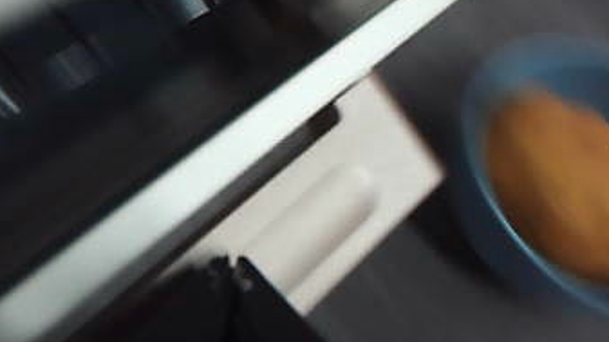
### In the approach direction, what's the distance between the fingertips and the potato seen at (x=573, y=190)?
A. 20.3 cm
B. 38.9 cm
A. 20.3 cm

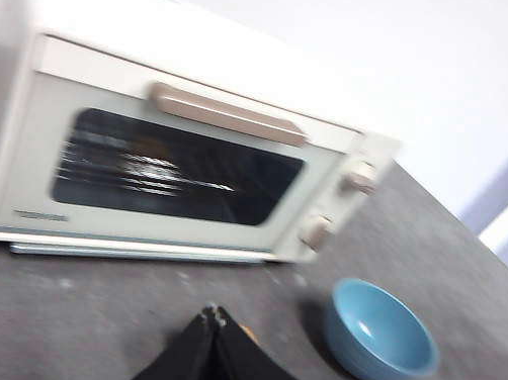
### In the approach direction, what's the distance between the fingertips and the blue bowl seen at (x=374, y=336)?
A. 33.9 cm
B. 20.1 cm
A. 33.9 cm

